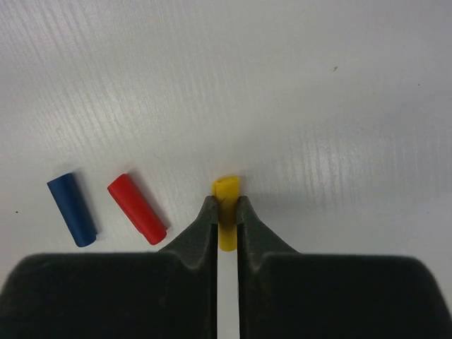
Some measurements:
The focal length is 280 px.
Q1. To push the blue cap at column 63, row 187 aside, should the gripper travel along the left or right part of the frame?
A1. Left.

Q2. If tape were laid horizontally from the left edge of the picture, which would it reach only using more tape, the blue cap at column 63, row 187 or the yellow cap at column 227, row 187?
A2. The yellow cap.

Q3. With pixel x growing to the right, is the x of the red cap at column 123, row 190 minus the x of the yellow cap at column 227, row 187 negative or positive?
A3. Negative.

